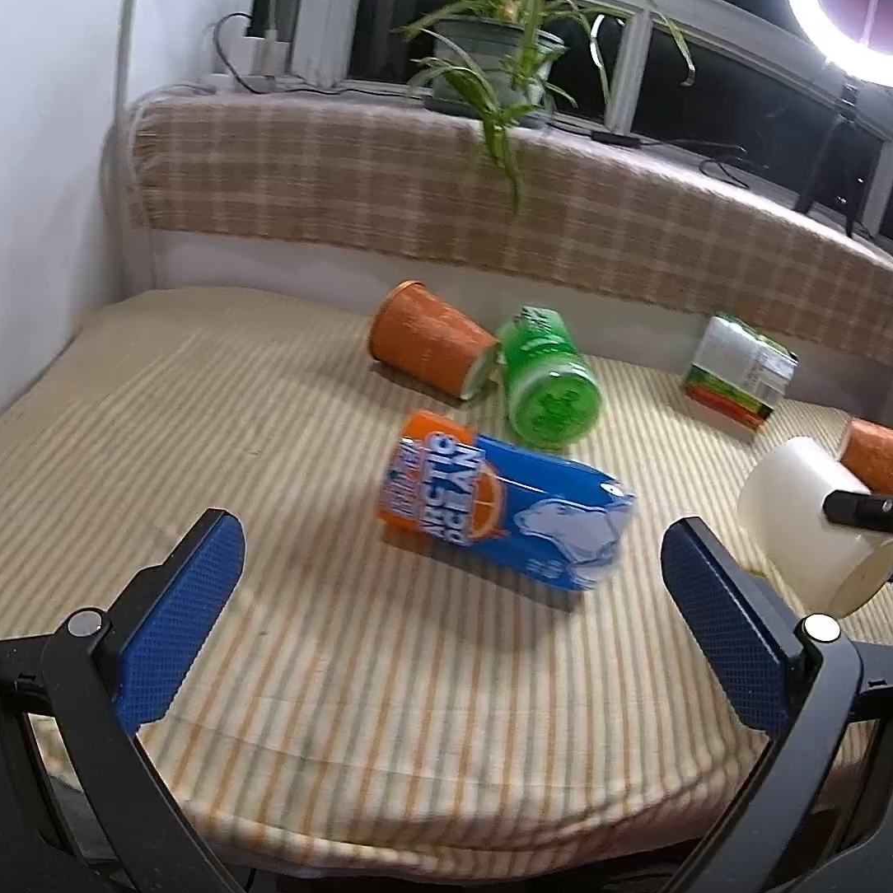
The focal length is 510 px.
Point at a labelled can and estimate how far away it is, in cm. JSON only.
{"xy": [544, 516], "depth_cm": 22.7}
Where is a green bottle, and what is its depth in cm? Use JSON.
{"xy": [553, 394], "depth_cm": 33.2}
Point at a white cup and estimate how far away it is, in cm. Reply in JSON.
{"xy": [837, 568], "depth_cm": 18.0}
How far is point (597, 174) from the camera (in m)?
0.413
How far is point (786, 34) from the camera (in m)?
0.848
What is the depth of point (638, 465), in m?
0.356
